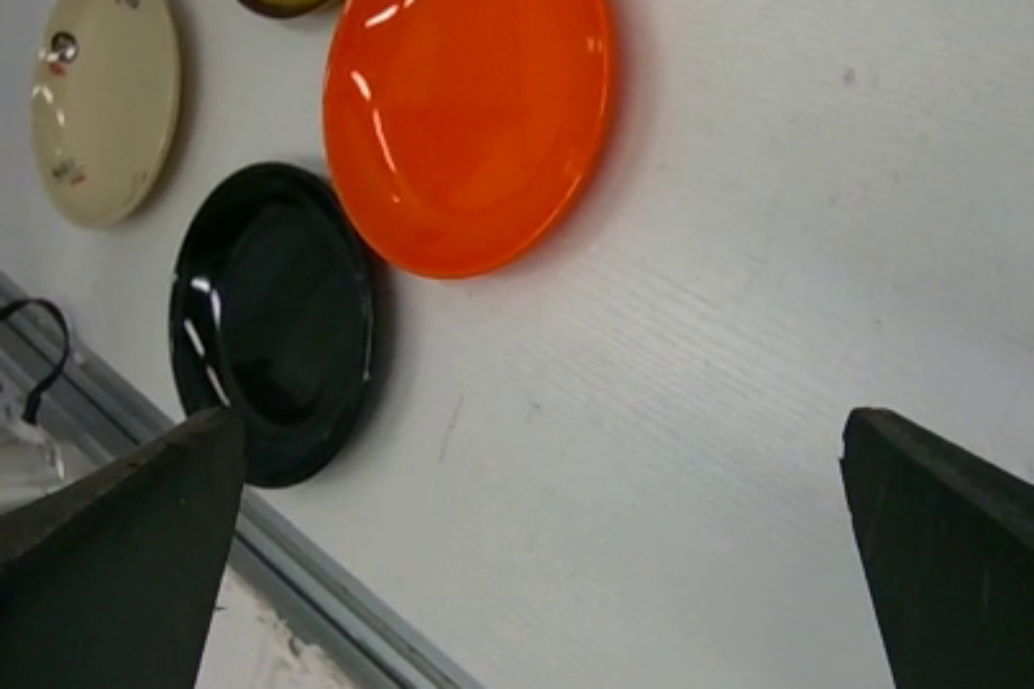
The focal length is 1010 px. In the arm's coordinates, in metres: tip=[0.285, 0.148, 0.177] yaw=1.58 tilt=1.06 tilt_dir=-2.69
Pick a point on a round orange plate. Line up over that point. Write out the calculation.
Round orange plate: at (467, 103)
Spot straight below the gripper: (925, 386)
Gap right in the picture ≈ -0.173 m
Gap up in the picture ≈ 0.110 m
Picture right, in the arm's axes = (cos(yaw), sin(yaw)) = (cos(1.58), sin(1.58)) = (-0.009, 1.000)
Picture up, in the arm's axes = (-sin(yaw), cos(yaw)) = (-1.000, -0.009)
Move = gap right × picture right + gap up × picture up = -0.173 × (-0.009, 1.000) + 0.110 × (-1.000, -0.009) = (-0.108, -0.174) m
New position = tip + move = (0.285, 0.148) + (-0.108, -0.174) = (0.177, -0.026) m
Distance to move = √((-0.108)² + (-0.174)²) = 0.205 m
Lined up before moving (within 0.02 m)? 0.205 ≥ 0.02, so no
